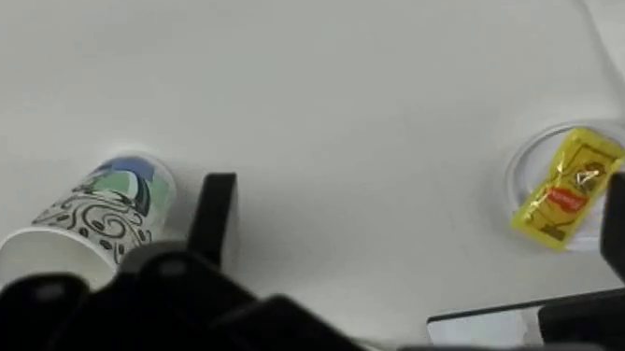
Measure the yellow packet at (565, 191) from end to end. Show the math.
Physical span ≈ 7.7 cm
Endpoints: (533, 238), (604, 136)
Span in pixels = sqrt((604 - 533)^2 + (238 - 136)^2) = 124 px
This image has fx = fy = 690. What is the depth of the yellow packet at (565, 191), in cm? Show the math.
Distance from the camera = focal length * physical span / span in pixels = 690 * 7.7 / 124 = 42.8 cm
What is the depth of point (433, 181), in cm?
45.6
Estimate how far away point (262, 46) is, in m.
0.436
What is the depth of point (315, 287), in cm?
51.8
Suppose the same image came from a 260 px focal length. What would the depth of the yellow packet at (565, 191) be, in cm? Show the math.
Distance from the camera = focal length * physical span / span in pixels = 260 * 7.7 / 124 = 16.1 cm
